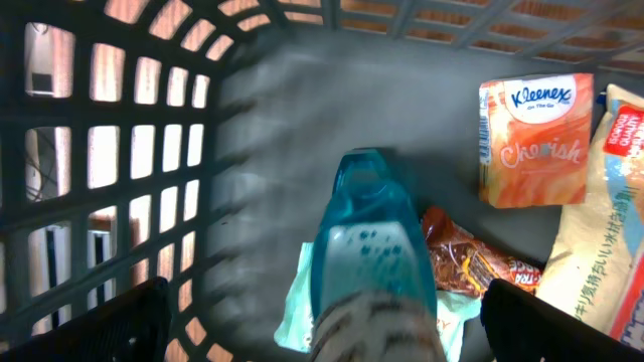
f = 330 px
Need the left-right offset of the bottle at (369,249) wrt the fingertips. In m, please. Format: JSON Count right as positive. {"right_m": 0.013}
